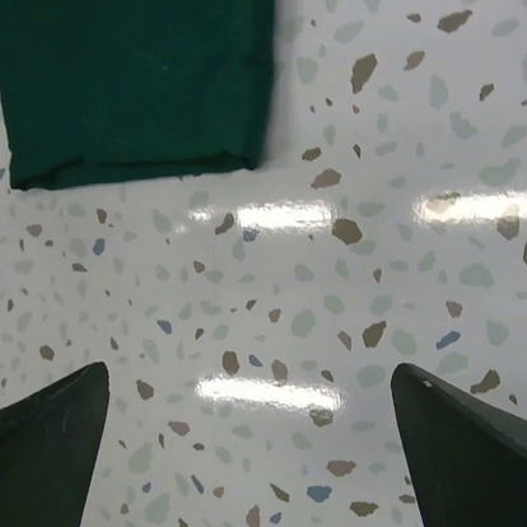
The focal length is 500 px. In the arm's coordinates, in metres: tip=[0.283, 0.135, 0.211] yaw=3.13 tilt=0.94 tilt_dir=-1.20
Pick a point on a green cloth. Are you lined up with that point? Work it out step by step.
Green cloth: at (126, 89)
Where the gripper would land if lowered vertically: (392, 333)
Gap right in the picture: about -0.194 m
Gap up in the picture: about 0.184 m
Picture right, in the arm's axes = (cos(yaw), sin(yaw)) = (cos(3.13), sin(3.13)) = (-1.000, 0.012)
Picture up, in the arm's axes = (-sin(yaw), cos(yaw)) = (-0.012, -1.000)
Move = gap right * picture right + gap up * picture up = -0.194 * (-1.000, 0.012) + 0.184 * (-0.012, -1.000) = (0.192, -0.186) m
New position = tip + move = (0.283, 0.135) + (0.192, -0.186) = (0.475, -0.051) m
Length of the move = sqrt(0.192^2 + (-0.186)^2) = 0.267 m
Lined up (within 0.02 m)? 0.267 >= 0.02, so no
